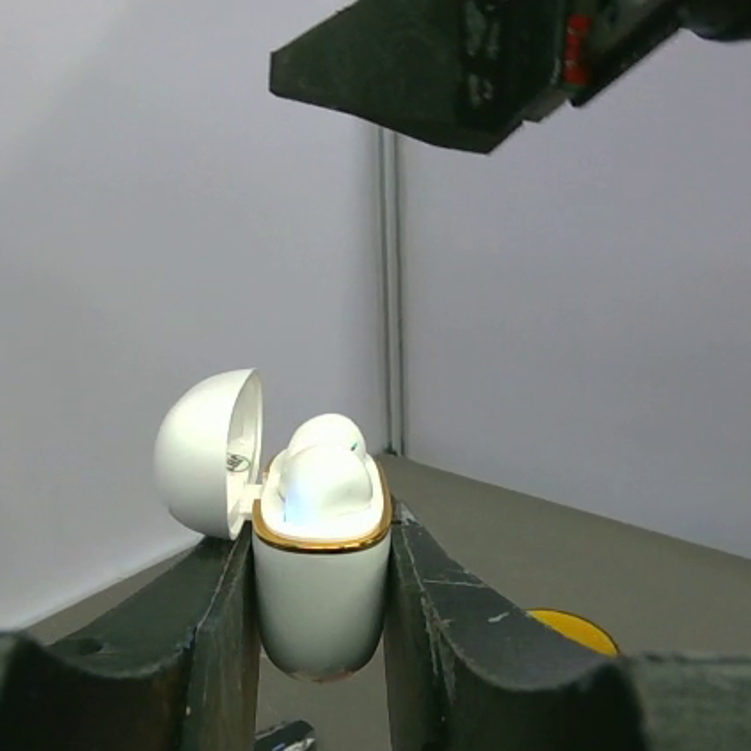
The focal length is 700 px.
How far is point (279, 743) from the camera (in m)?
0.493
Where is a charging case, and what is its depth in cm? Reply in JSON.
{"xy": [322, 572], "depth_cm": 10.5}
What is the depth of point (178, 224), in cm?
75.9
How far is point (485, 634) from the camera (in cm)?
8.0
